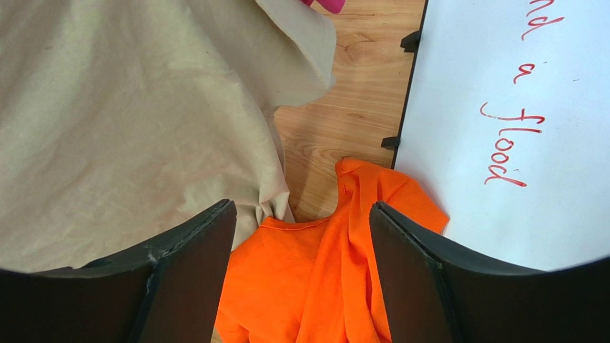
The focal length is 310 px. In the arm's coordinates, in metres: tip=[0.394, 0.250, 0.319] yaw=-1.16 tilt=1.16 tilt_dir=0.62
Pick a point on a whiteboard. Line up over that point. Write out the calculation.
Whiteboard: pixel (530, 216)
Going straight down, the gripper lands at: (403, 229)
Offset right in the picture ~ 0.121 m
Offset up in the picture ~ 0.002 m
Picture right, in the arm's axes = (cos(yaw), sin(yaw)) = (cos(-1.16), sin(-1.16)) = (0.399, -0.917)
Picture up, in the arm's axes = (-sin(yaw), cos(yaw)) = (0.917, 0.399)
Move = offset right * picture right + offset up * picture up = 0.121 * (0.399, -0.917) + 0.002 * (0.917, 0.399) = (0.050, -0.110) m
New position = tip + move = (0.394, 0.250) + (0.050, -0.110) = (0.444, 0.140) m
Length of the move = sqrt(0.050**2 + (-0.110)**2) = 0.121 m
Lined up to begin with (within 0.02 m)? 0.121 >= 0.02, so no
